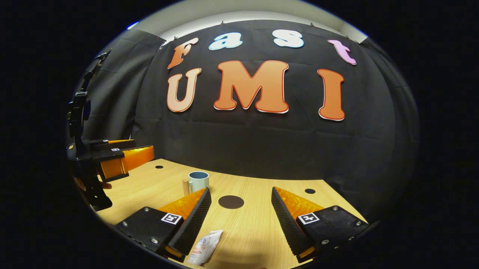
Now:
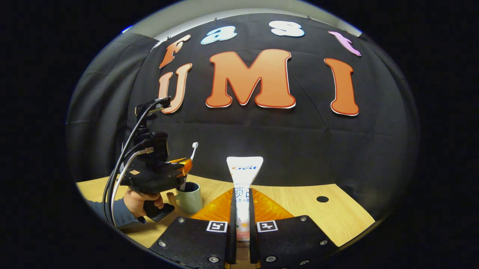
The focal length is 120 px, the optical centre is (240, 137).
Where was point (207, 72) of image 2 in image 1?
[214, 78]
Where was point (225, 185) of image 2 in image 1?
[226, 177]
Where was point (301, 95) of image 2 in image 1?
[293, 102]
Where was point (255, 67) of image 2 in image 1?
[256, 76]
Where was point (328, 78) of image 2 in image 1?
[319, 88]
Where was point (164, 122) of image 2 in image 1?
[172, 119]
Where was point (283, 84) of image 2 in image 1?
[279, 93]
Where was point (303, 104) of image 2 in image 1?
[294, 109]
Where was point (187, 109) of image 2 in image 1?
[196, 109]
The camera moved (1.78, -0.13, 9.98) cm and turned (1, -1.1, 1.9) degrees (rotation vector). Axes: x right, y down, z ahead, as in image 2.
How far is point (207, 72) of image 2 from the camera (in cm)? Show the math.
Same point in image 1: (214, 78)
Lens distortion: too large to triangulate
Depth by eye ≈ 45.5 cm
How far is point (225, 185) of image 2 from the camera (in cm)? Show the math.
Same point in image 1: (226, 177)
Lens distortion: too large to triangulate
Depth by eye ≈ 48.9 cm
